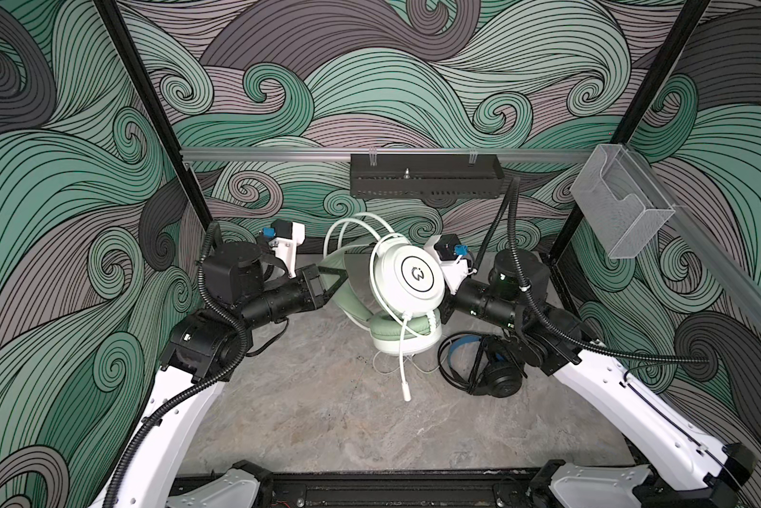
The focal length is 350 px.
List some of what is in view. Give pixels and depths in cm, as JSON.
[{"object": "black headphones with blue band", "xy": [490, 377], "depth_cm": 86.7}, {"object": "aluminium horizontal rail", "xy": [189, 156], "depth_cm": 97.2}, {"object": "black front base rail", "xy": [478, 496], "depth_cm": 76.7}]
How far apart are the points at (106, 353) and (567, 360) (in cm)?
87.2
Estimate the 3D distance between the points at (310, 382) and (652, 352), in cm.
86.9
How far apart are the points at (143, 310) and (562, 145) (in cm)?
120.0
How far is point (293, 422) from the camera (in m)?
0.865
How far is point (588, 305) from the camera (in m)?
1.111
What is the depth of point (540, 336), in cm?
46.3
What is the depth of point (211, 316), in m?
0.458
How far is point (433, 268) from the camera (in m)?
0.469
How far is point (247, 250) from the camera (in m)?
0.446
